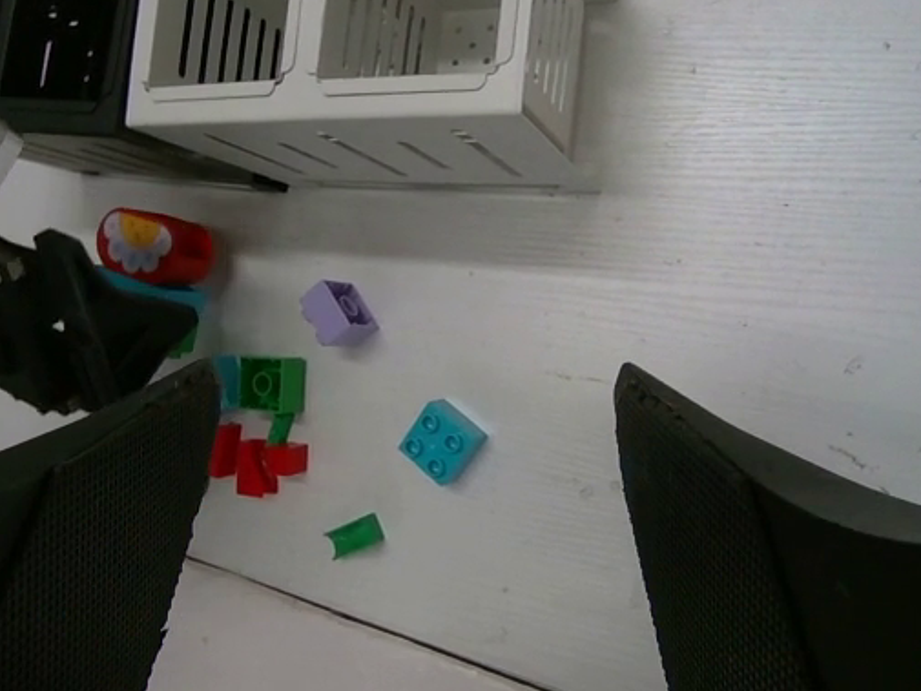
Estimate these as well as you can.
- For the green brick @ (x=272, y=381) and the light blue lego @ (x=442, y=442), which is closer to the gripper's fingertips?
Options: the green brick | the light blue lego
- the light blue lego
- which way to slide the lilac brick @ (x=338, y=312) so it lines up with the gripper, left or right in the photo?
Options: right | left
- right
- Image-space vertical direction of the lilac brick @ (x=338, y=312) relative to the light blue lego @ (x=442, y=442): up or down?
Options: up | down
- up
